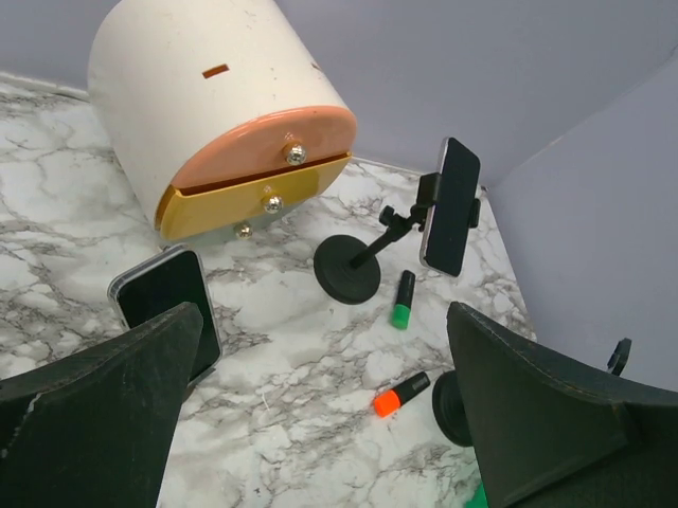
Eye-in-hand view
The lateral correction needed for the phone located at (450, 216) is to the right.
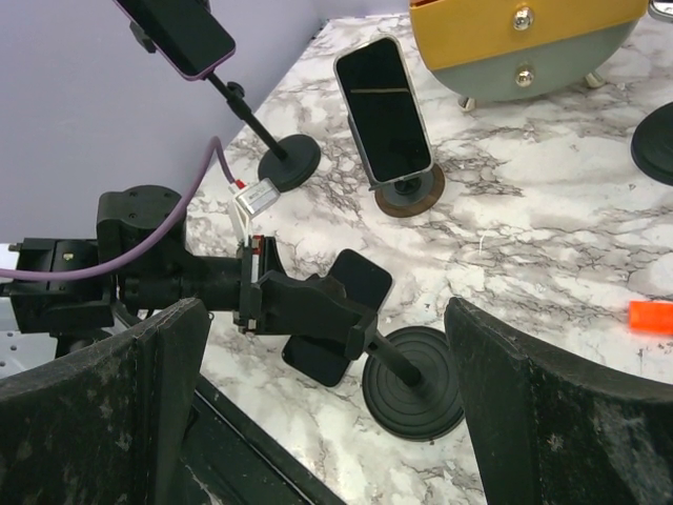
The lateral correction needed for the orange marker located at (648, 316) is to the right.
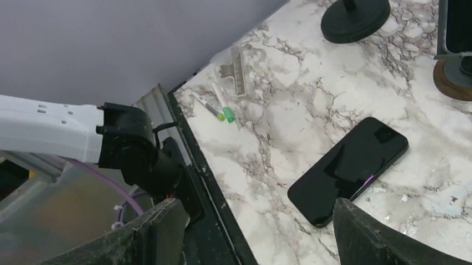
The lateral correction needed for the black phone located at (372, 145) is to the right.
